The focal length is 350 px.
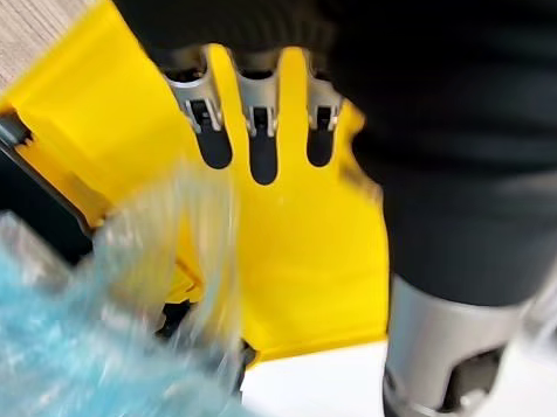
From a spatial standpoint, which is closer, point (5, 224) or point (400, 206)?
point (400, 206)

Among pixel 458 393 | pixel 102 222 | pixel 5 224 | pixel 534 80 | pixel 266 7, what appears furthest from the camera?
pixel 102 222

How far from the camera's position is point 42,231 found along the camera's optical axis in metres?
0.271

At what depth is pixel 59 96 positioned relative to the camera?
0.973ft

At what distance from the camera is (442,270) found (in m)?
0.079

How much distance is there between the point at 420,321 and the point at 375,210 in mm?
235

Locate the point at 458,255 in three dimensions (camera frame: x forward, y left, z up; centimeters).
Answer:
(7.3, -3.9, -1.0)

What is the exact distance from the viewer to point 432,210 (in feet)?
0.216

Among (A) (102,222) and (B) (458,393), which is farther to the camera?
(A) (102,222)

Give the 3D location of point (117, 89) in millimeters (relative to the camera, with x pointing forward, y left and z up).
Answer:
(293, 124, 92)

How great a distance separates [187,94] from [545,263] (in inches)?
4.60

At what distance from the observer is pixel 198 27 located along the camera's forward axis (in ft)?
0.266

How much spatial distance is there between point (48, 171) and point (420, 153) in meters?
0.300

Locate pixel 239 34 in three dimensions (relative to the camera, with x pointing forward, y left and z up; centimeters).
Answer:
(7.9, 0.8, 3.7)

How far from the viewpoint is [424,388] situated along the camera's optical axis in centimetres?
10.6

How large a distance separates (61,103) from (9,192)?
79mm

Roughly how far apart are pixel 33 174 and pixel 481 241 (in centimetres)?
30.2

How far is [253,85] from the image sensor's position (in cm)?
14.8

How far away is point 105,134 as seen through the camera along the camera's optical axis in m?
0.307

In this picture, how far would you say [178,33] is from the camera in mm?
85

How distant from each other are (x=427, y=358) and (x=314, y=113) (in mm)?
120

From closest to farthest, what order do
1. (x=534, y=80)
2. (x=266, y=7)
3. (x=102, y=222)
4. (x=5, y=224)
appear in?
(x=534, y=80)
(x=266, y=7)
(x=5, y=224)
(x=102, y=222)

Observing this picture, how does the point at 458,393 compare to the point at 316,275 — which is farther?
the point at 316,275
